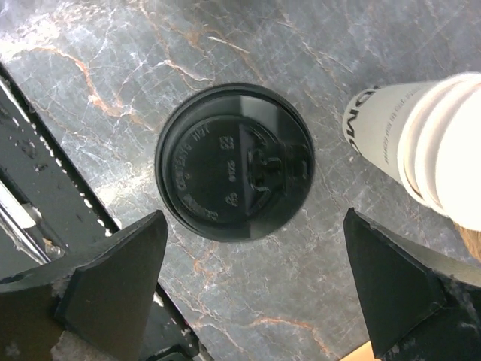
Determine whether the black lid near x=234, y=150 is wider than 2 inches. True or false?
true

Tell me the distance from the camera to the black lid near x=234, y=150. Answer in inches.
6.7 inches

